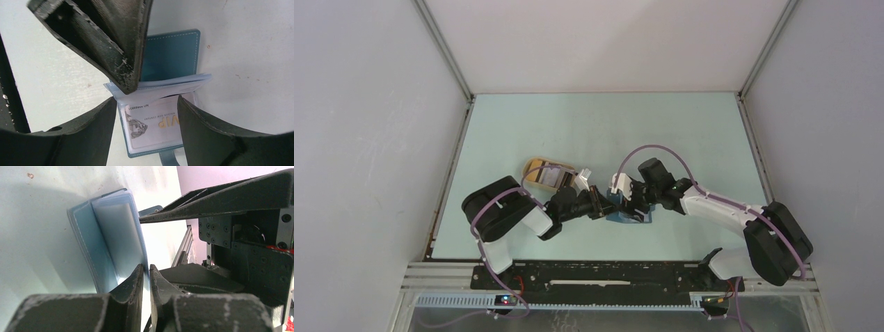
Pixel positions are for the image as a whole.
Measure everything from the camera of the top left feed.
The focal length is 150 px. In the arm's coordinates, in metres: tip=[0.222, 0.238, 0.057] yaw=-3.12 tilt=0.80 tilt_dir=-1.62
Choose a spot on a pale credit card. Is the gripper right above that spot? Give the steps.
Pale credit card: pixel (155, 129)
Spot straight below the gripper: (146, 98)
Error right in the image ≈ 0.015 m
Error up in the image ≈ -0.046 m
Image right, in the arm's axes = (cos(yaw), sin(yaw)) = (cos(-3.12), sin(-3.12)) = (-1.000, -0.022)
Image up, in the arm's axes = (-sin(yaw), cos(yaw)) = (0.022, -1.000)
Move = error right × image right + error up × image up = 0.015 × (-1.000, -0.022) + (-0.046) × (0.022, -1.000) = (-0.016, 0.046) m
New position = tip + move = (0.222, 0.238) + (-0.016, 0.046) = (0.206, 0.284) m
Length of the move = √((-0.016)² + 0.046²) = 0.049 m
Lined up (within 0.02 m)? 0.049 ≥ 0.02, so no
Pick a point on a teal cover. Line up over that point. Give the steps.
Teal cover: pixel (170, 55)
Spot straight below the gripper: (146, 98)
Error right in the image ≈ 0.028 m
Error up in the image ≈ 0.046 m
Image right, in the arm's axes = (cos(yaw), sin(yaw)) = (cos(-3.12), sin(-3.12)) = (-1.000, -0.022)
Image up, in the arm's axes = (-sin(yaw), cos(yaw)) = (0.022, -1.000)
Move = error right × image right + error up × image up = 0.028 × (-1.000, -0.022) + 0.046 × (0.022, -1.000) = (-0.027, -0.047) m
New position = tip + move = (0.222, 0.238) + (-0.027, -0.047) = (0.195, 0.191) m
Length of the move = √((-0.027)² + (-0.047)²) = 0.054 m
Lined up already (within 0.02 m)? 0.054 ≥ 0.02, so no
